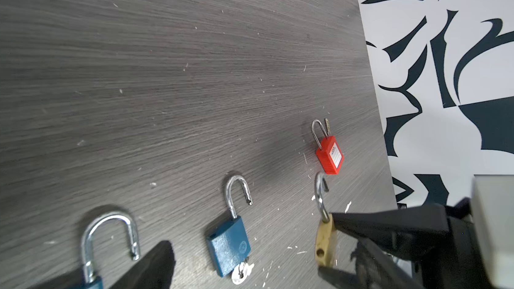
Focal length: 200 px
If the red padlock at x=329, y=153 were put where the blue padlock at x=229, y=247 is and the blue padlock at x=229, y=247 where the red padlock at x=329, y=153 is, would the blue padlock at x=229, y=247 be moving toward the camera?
no
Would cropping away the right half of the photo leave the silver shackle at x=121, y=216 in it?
yes
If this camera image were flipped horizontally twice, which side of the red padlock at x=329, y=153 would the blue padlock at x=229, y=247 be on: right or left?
left
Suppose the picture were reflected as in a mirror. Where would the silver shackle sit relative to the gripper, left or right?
right
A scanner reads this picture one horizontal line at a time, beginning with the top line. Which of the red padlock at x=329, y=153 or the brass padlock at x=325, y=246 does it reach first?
the red padlock
